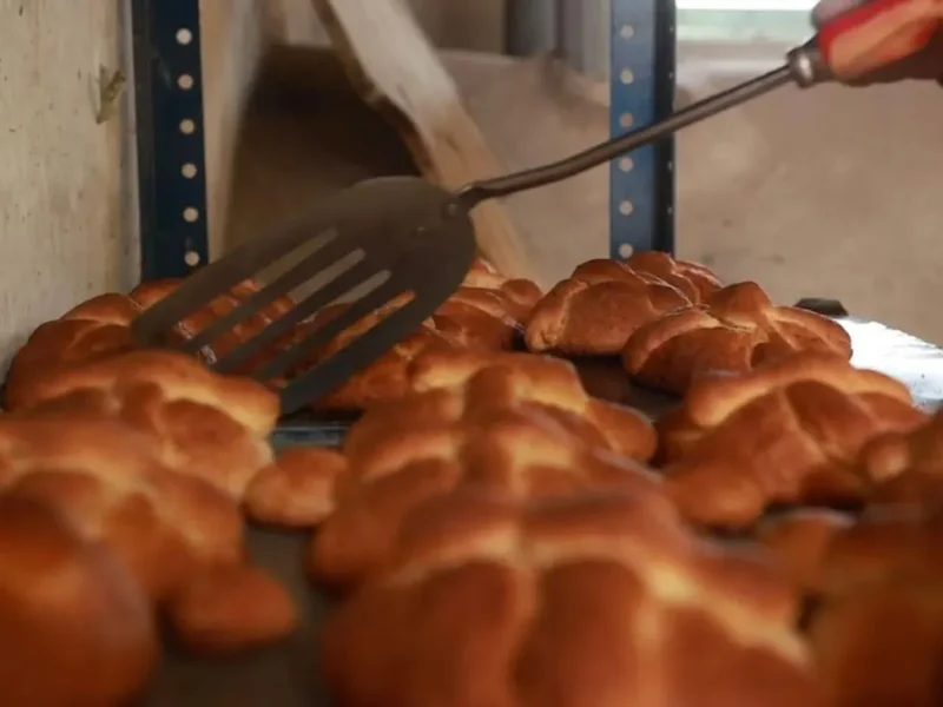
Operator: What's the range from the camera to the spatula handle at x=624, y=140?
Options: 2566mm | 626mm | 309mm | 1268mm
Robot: 626mm
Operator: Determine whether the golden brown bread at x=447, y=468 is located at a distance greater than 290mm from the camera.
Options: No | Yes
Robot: Yes
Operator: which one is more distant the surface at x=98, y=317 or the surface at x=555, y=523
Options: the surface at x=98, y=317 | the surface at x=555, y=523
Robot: the surface at x=98, y=317
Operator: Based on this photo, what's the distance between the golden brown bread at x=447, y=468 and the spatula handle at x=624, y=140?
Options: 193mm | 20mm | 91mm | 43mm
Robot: 193mm
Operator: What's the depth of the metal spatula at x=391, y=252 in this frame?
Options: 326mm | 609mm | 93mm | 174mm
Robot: 609mm
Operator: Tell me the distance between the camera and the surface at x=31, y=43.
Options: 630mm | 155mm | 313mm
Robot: 630mm
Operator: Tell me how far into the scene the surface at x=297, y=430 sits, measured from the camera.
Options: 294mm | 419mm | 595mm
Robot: 595mm
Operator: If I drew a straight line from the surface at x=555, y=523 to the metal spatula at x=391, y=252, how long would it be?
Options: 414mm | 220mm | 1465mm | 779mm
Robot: 220mm
